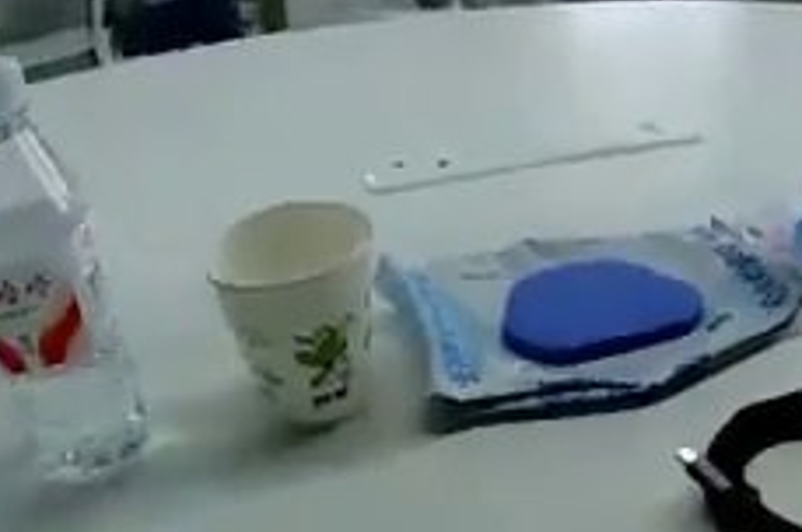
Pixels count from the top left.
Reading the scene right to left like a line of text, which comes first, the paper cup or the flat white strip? the flat white strip
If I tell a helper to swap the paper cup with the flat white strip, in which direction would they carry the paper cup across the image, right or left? right
